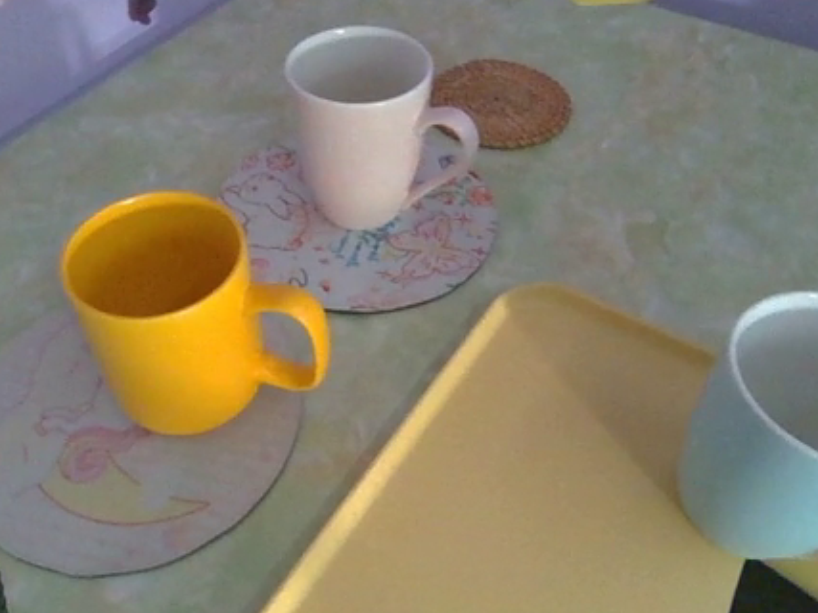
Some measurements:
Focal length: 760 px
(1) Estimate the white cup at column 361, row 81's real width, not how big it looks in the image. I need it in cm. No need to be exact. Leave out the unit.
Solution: 9
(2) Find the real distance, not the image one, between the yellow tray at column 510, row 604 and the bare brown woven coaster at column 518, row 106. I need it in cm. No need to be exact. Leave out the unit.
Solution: 37
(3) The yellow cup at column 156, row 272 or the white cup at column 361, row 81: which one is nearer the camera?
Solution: yellow cup
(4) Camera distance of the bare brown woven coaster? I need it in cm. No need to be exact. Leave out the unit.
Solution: 56
